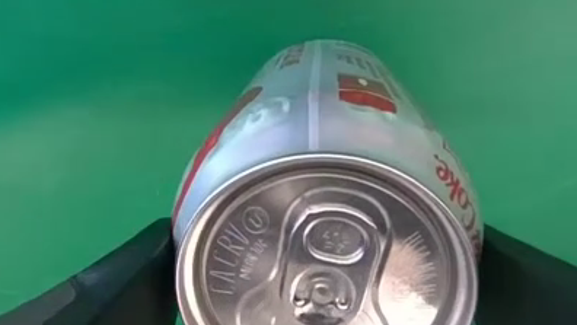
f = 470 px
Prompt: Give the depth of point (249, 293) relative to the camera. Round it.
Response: 0.09 metres.

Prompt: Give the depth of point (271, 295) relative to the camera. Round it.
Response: 0.09 metres.

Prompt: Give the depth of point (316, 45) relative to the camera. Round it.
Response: 0.17 metres.

